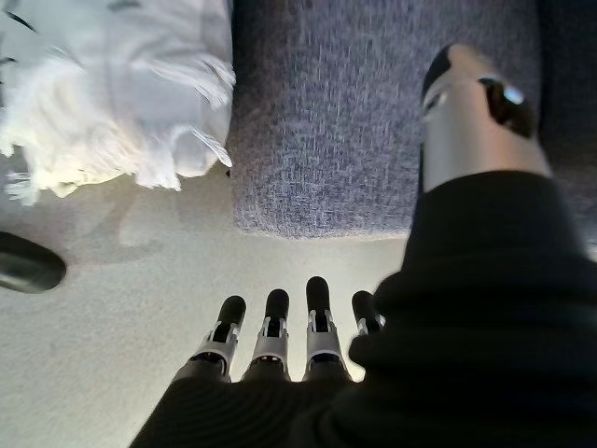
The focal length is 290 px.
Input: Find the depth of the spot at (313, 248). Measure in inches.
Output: 25.5 in
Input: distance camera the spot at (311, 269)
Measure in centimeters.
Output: 64.9 cm
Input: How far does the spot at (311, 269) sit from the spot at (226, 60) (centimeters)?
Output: 50.3 cm
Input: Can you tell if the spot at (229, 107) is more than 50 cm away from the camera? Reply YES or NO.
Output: NO
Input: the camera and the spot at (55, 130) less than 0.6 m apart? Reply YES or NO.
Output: YES
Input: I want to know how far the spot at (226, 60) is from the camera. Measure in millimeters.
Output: 201 mm
